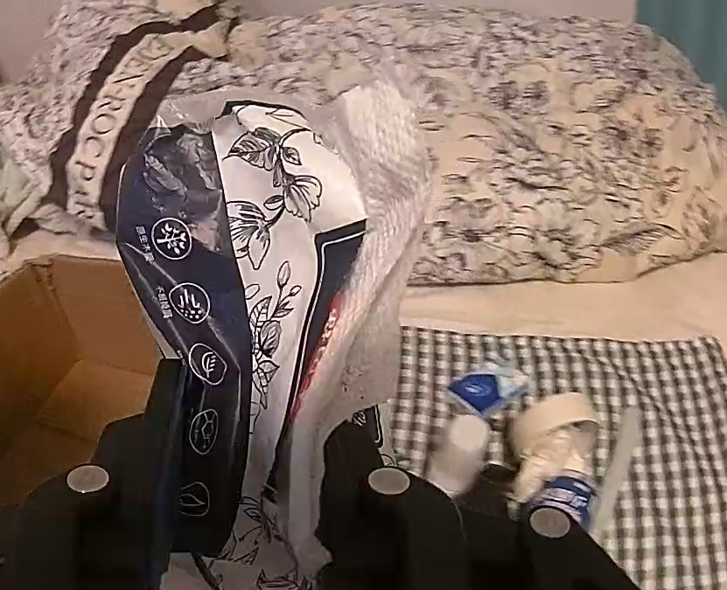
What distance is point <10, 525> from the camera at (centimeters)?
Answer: 6 cm.
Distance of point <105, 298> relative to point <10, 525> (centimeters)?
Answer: 48 cm.
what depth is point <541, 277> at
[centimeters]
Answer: 67 cm.
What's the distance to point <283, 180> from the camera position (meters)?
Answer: 0.09 m.
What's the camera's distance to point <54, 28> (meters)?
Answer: 0.81 m.
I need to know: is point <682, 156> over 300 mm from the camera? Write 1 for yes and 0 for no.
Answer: 1
